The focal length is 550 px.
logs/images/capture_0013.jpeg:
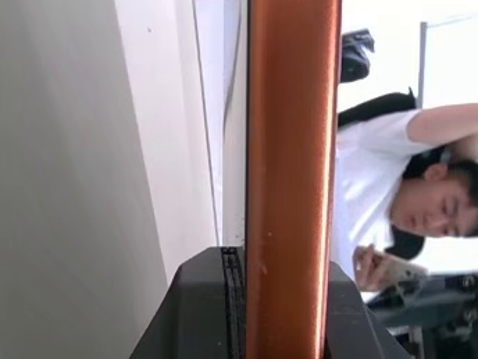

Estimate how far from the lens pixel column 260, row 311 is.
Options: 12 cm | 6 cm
6 cm
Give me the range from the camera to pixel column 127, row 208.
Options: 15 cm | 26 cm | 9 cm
15 cm
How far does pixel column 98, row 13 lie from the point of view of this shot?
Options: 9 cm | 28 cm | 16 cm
16 cm
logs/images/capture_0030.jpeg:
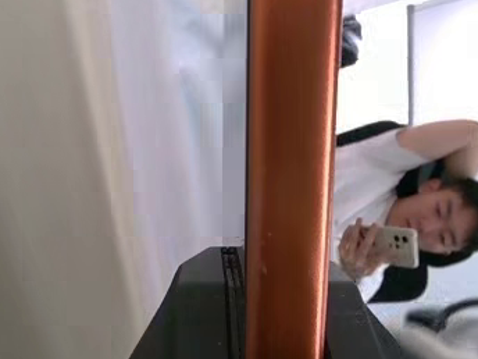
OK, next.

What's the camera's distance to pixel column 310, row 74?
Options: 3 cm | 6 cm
6 cm
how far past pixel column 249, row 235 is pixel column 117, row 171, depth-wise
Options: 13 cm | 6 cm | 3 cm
13 cm
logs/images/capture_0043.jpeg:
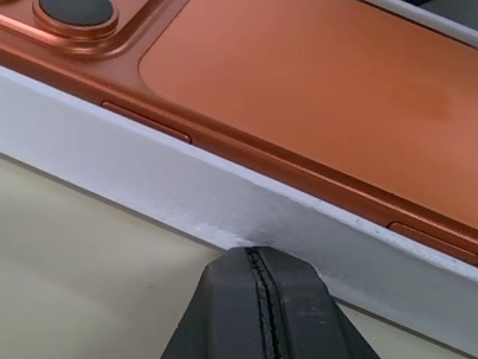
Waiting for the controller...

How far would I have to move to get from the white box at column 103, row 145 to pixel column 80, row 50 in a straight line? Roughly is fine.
2 cm
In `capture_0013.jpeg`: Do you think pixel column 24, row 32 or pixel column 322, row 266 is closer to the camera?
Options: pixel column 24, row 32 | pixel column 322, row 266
pixel column 322, row 266
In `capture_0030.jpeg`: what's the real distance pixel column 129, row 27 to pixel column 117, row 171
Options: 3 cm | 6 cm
6 cm
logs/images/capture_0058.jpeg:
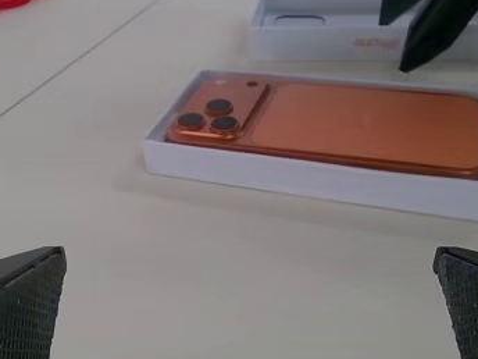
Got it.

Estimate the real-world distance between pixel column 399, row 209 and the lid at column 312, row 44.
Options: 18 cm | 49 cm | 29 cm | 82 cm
18 cm
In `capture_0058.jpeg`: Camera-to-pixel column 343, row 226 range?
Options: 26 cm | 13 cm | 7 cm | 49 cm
26 cm
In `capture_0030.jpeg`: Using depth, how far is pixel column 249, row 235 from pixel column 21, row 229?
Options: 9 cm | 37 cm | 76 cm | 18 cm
9 cm
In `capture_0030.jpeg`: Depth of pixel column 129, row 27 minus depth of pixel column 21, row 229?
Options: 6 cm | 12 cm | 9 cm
9 cm
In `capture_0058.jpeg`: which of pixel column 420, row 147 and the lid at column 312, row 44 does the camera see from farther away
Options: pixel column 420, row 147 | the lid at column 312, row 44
the lid at column 312, row 44
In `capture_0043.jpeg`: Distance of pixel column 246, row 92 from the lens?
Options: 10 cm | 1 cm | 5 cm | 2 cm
10 cm
